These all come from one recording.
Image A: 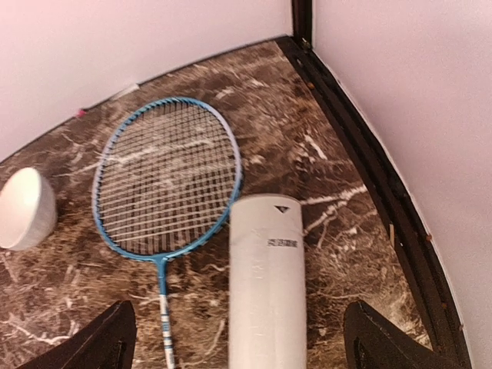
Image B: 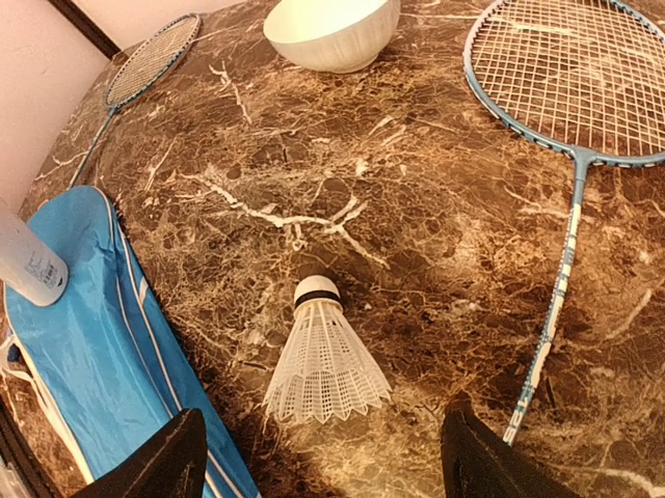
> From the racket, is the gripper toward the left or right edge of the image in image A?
Right.
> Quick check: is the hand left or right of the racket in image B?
Left.
